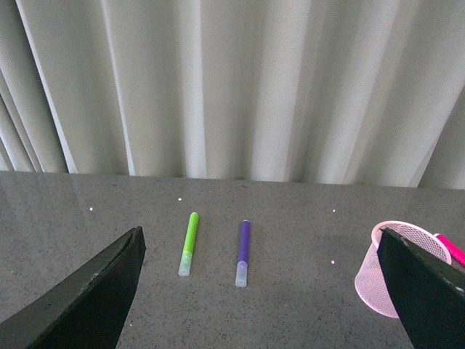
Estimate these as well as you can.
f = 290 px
how far to the green marker from gripper tips in each direction
Use centimeters. A rough figure will do.
8 centimeters to the left / 27 centimeters down / 24 centimeters forward

End effector frame, image vertical: up or down toward the purple pen?
down

Moving forward 50 centimeters along where it's aimed, does the hand stay short of the purple pen?
no

